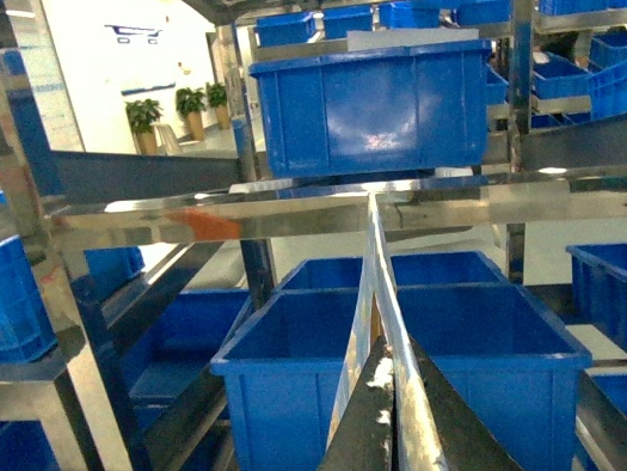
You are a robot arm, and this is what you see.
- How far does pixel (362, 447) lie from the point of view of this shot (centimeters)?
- 6.6 cm
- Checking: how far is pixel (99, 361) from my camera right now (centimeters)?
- 54.9 cm
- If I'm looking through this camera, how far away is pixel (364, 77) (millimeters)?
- 687 mm
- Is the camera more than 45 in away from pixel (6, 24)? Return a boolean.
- False
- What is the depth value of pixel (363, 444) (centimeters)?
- 6.6 cm
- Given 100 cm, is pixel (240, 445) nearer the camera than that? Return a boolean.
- True
